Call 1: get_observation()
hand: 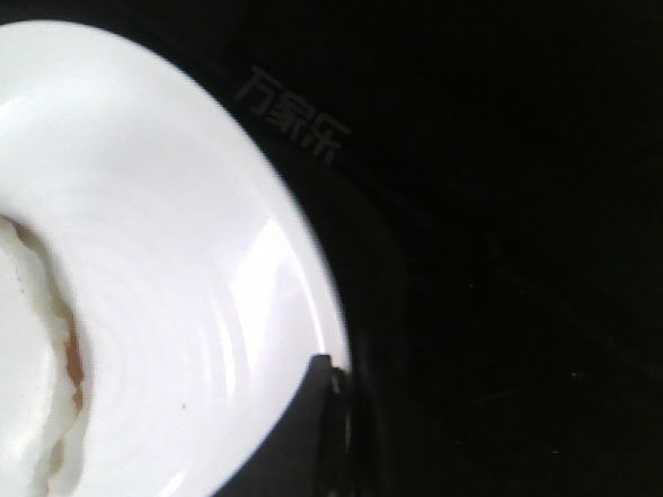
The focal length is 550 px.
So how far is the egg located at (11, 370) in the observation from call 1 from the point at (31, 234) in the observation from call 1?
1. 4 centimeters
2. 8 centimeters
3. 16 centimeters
1

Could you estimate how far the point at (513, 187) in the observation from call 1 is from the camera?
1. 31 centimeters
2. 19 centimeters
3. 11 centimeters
2

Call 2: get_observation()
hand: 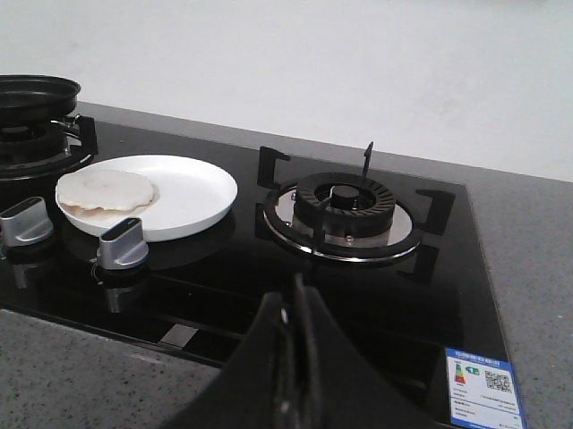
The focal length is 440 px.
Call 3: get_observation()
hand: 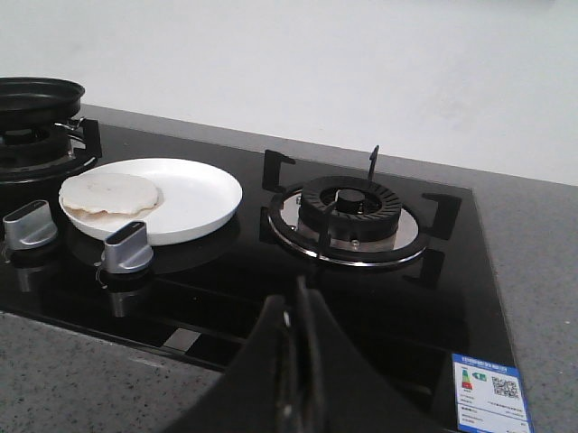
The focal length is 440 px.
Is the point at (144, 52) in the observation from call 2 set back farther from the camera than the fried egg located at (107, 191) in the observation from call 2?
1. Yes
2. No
1

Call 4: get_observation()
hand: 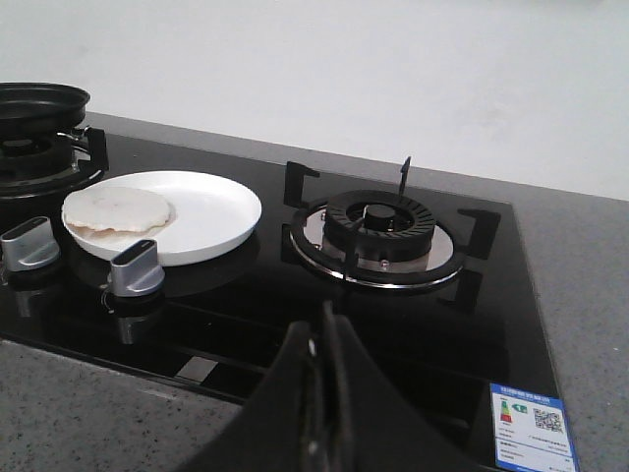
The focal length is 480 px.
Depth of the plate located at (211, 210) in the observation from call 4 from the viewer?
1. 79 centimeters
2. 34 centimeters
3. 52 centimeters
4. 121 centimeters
3

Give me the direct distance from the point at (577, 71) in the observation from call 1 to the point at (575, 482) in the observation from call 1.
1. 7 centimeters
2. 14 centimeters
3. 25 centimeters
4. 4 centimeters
2

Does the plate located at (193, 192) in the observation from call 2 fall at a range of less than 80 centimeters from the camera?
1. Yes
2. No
1

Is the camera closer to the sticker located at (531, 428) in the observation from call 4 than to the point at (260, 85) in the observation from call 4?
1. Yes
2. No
1

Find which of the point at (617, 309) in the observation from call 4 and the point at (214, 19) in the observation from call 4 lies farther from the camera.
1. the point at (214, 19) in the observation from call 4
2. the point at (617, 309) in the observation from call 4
1

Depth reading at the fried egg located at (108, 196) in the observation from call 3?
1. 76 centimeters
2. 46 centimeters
2

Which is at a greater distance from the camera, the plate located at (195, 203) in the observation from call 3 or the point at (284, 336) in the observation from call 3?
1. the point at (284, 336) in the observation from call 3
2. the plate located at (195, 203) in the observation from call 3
2

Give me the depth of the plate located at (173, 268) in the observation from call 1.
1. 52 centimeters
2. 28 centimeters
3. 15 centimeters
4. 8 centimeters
3

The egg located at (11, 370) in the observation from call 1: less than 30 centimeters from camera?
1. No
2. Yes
2

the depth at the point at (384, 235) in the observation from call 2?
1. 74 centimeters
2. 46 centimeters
2

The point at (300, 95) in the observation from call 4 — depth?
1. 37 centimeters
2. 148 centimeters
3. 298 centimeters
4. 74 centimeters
4

